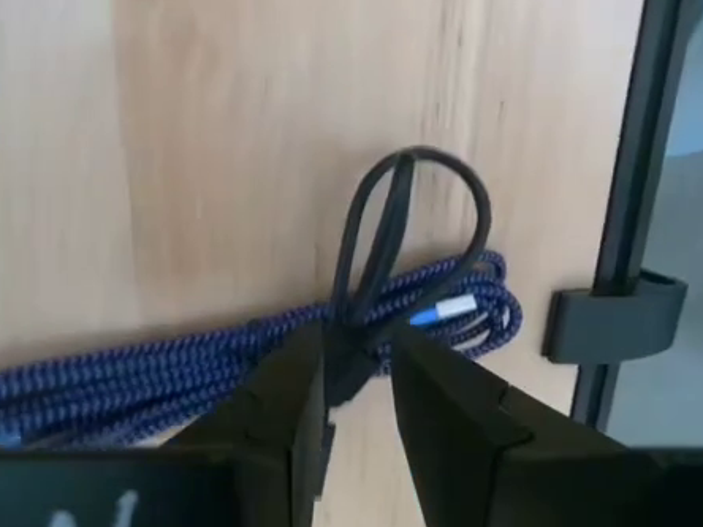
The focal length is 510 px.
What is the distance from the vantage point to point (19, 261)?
0.110 metres

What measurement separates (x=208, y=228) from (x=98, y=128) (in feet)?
0.110

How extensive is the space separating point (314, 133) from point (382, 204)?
0.027 meters

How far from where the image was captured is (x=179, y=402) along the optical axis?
0.417 feet

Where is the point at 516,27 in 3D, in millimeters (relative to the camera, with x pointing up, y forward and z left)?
(65, 143, -45)

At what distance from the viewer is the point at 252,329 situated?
133 mm

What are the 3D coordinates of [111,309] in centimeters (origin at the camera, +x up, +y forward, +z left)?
(-1.1, 12.1, 5.9)

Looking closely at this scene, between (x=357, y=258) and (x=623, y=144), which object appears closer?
(x=357, y=258)

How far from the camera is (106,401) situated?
0.389 feet

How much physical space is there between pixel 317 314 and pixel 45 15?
93mm

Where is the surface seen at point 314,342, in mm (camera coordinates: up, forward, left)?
(-14, 94, 7)

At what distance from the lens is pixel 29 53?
0.100 meters

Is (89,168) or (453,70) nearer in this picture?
(89,168)

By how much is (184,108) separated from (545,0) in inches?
4.06

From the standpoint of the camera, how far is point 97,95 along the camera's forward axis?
0.351 ft

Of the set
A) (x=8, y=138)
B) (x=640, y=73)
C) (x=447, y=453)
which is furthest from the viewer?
(x=640, y=73)

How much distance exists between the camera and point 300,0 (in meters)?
0.118

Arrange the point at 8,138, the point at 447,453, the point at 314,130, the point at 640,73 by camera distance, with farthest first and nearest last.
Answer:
1. the point at 640,73
2. the point at 314,130
3. the point at 8,138
4. the point at 447,453

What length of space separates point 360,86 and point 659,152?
4.41 inches

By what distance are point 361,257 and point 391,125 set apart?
3.6 centimetres

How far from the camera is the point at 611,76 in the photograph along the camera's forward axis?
16.1 cm

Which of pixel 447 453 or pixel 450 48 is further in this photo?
pixel 450 48

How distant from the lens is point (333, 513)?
16.9 centimetres
